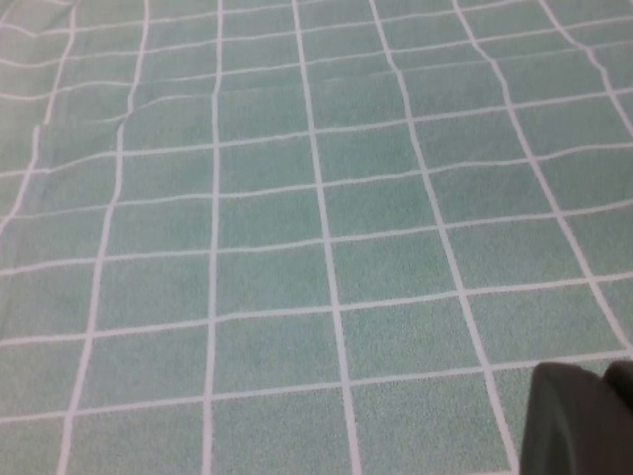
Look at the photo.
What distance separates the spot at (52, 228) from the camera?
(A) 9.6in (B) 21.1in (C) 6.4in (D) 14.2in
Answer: D
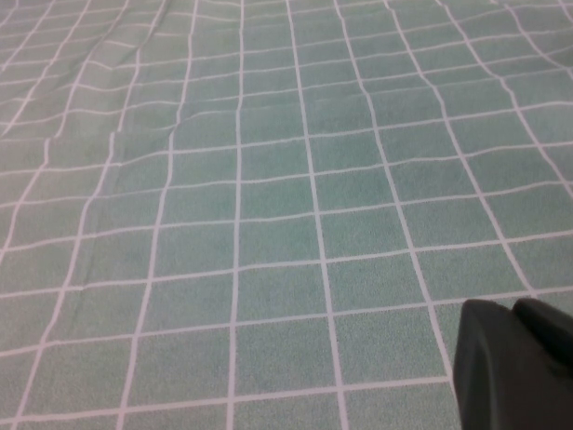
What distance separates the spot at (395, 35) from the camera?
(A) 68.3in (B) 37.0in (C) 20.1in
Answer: C
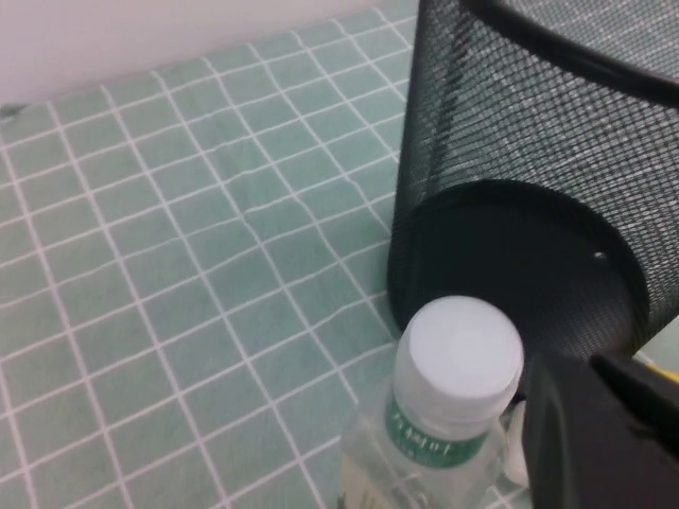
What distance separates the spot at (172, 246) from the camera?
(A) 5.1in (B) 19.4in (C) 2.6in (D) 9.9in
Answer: B
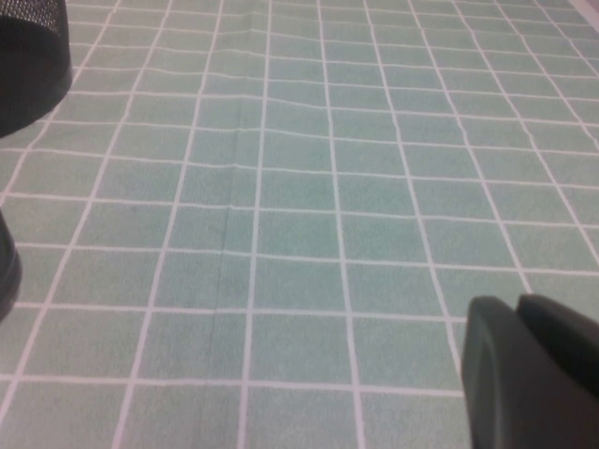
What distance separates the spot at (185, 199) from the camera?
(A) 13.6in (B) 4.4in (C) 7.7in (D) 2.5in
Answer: A
